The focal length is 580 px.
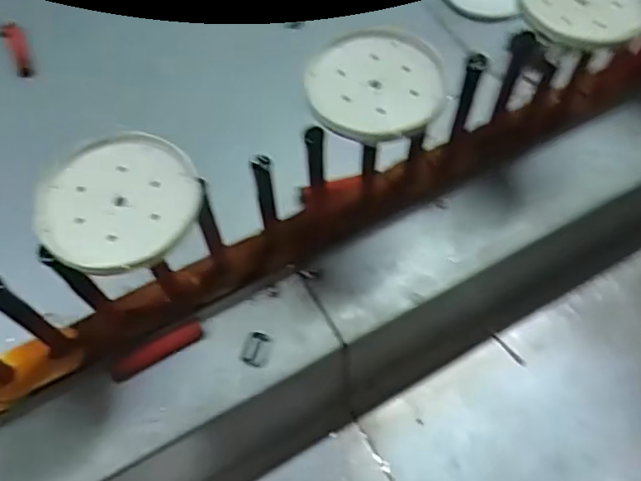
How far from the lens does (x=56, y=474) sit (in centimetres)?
50.2

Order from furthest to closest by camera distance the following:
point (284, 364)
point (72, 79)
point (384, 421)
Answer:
1. point (72, 79)
2. point (384, 421)
3. point (284, 364)

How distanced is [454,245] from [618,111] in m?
0.25

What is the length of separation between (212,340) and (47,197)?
20.7 centimetres

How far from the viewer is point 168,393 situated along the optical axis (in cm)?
52.8

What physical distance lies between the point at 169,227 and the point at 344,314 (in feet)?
0.74

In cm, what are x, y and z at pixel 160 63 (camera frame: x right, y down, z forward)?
(-24.7, -27.3, 89.7)

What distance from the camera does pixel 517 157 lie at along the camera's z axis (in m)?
0.63

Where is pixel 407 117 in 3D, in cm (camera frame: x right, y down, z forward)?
(6.5, -9.2, 43.6)

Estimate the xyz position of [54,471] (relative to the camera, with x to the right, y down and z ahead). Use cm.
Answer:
(-23.1, 20.0, 50.3)

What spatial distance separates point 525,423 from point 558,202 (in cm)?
27.0

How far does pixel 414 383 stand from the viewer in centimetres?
72.3

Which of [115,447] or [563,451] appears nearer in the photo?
[115,447]

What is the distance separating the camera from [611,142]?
635 millimetres

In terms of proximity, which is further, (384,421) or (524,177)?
(384,421)

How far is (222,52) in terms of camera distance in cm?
89.3

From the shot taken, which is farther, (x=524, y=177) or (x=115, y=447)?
(x=524, y=177)

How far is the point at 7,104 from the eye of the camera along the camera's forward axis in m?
0.84

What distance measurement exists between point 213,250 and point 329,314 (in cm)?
13.0

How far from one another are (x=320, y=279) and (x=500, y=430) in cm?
30.2

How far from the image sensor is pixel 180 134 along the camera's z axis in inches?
36.52

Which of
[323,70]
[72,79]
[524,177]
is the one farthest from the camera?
[72,79]

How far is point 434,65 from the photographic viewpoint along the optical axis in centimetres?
45.8
